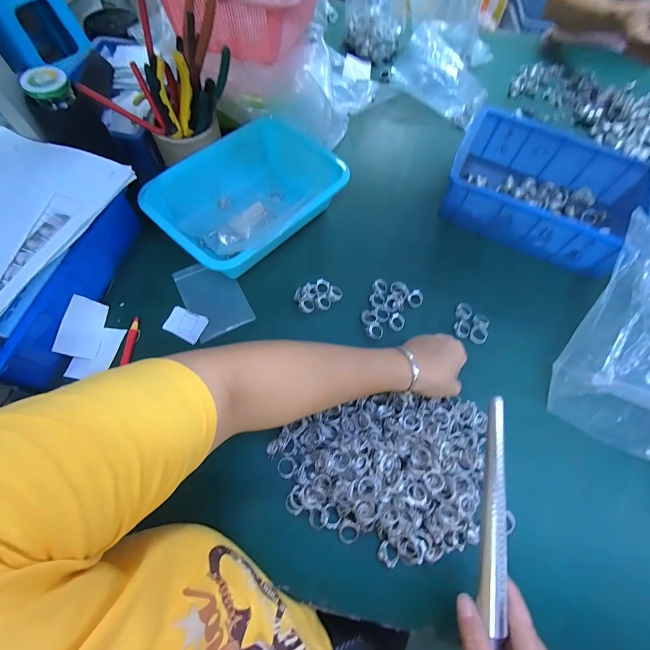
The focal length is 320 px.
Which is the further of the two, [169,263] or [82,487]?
[169,263]

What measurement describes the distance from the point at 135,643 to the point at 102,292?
41.5 cm

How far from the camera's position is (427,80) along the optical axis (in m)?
0.67

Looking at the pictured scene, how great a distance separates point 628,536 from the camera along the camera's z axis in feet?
1.14

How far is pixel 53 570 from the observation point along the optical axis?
129 millimetres

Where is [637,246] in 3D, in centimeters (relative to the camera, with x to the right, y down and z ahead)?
(41.1, -10.4, 41.9)

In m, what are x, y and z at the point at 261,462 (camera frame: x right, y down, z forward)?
(-0.073, 0.157, 0.362)

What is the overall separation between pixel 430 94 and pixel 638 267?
51.2 cm

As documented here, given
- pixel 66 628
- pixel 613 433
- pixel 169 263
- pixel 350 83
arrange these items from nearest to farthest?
pixel 66 628
pixel 613 433
pixel 169 263
pixel 350 83

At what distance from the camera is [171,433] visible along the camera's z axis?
0.18 meters

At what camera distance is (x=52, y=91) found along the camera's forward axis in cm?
36.1

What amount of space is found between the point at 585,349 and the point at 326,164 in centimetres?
46.2

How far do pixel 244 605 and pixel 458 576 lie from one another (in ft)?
0.75

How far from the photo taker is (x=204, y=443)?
0.22 meters

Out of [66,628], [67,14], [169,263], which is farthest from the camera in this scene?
[67,14]

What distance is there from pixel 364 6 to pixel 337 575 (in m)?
1.02

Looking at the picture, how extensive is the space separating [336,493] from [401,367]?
0.15 metres

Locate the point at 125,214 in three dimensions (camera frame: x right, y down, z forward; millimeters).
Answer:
(-275, -152, 439)

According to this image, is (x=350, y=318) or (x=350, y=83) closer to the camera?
(x=350, y=318)

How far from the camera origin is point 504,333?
446 mm

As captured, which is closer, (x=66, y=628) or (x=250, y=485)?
(x=66, y=628)

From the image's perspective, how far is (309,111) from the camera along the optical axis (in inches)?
20.44

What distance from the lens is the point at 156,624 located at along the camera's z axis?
0.15 m
